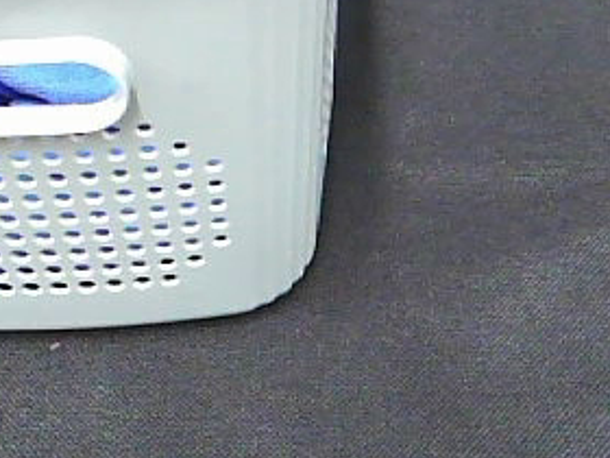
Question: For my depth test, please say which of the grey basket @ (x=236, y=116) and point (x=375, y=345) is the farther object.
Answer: point (x=375, y=345)

